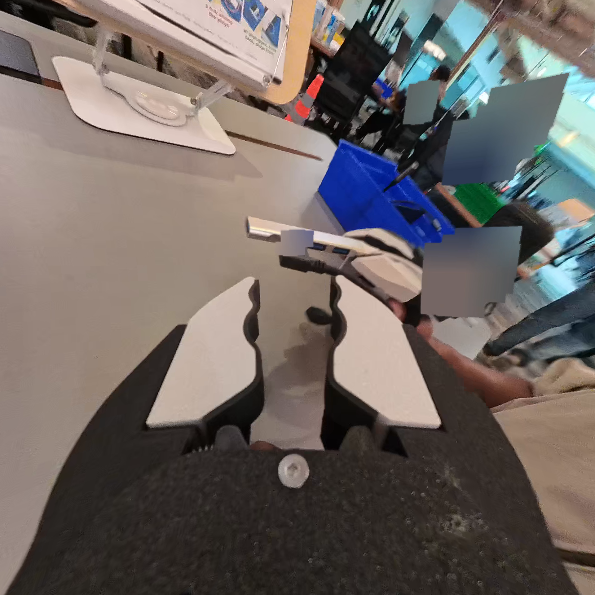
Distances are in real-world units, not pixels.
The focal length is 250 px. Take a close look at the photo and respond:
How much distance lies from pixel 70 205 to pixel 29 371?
0.538 feet

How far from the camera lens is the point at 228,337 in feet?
0.28

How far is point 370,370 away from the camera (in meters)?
0.07

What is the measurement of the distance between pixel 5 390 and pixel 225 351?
17.4 centimetres

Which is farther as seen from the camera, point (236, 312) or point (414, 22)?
point (414, 22)

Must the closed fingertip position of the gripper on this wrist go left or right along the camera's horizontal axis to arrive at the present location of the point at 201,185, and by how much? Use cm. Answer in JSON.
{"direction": "left", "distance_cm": 13.7}

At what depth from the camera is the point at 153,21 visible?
0.25 meters

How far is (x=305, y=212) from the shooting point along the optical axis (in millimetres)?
466

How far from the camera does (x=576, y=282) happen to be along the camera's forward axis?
14.741ft

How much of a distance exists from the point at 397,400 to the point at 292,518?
0.124 ft

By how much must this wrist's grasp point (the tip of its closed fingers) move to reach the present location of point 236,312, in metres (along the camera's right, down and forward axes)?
(-0.023, 0.016, -0.045)

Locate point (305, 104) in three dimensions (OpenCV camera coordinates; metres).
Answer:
(0.054, -1.274, 1.651)

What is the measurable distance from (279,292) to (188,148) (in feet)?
0.94

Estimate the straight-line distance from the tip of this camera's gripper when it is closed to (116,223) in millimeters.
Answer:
225

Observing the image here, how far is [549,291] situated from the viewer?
14.809ft

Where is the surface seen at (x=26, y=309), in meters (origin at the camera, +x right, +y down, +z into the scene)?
(-0.195, 0.008, 0.179)

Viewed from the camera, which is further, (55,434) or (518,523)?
(55,434)

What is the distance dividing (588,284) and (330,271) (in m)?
2.69

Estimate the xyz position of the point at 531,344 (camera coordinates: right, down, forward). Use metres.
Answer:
(2.475, 0.501, 2.646)

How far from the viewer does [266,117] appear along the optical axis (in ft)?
2.11

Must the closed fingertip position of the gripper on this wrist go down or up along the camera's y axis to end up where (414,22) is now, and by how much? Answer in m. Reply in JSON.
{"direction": "up", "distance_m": 5.168}

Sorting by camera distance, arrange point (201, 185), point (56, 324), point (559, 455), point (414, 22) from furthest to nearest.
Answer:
point (414, 22) > point (201, 185) > point (559, 455) > point (56, 324)

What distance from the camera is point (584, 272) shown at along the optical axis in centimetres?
451.6

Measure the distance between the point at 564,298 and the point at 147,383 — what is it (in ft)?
9.27

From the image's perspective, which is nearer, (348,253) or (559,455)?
(348,253)

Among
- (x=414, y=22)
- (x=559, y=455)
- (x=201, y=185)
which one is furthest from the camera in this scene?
(x=414, y=22)

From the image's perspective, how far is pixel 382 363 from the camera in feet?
0.25
